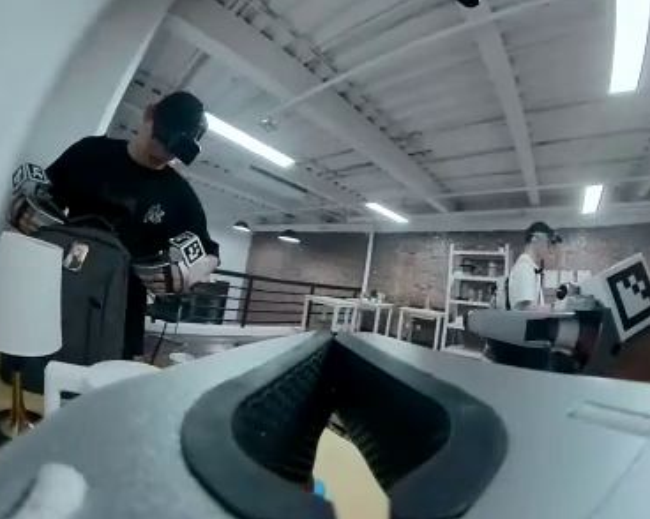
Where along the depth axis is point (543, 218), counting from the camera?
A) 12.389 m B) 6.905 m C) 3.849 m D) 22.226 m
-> C)
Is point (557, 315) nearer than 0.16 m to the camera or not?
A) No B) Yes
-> A)
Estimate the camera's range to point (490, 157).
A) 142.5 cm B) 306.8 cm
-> B)
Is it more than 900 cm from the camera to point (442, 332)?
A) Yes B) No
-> B)
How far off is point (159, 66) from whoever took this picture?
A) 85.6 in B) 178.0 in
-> A)
